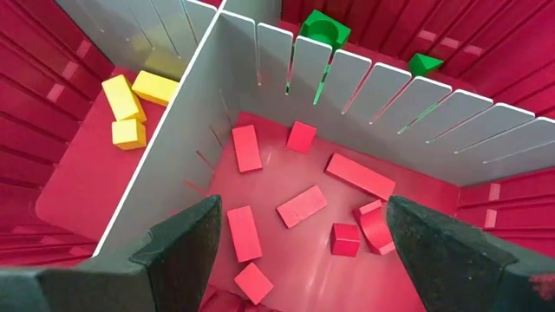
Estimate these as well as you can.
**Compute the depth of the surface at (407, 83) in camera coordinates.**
The depth is 22.8 centimeters.

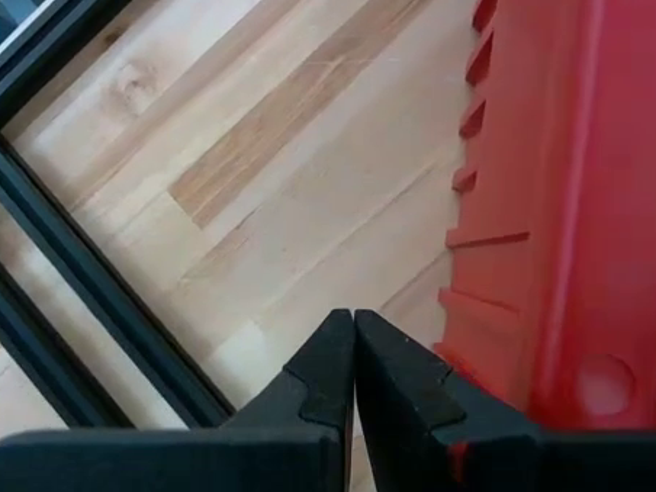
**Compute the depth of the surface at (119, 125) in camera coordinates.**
The depth is 27.1 centimeters.

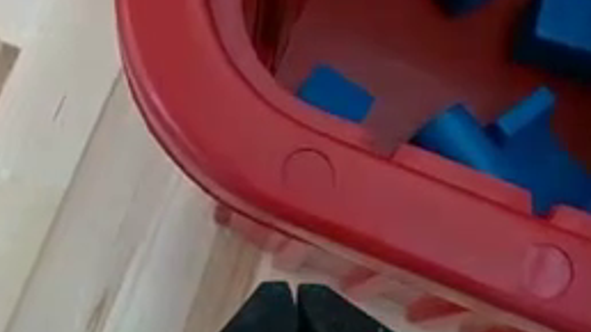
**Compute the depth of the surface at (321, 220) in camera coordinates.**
The depth is 13.1 centimeters.

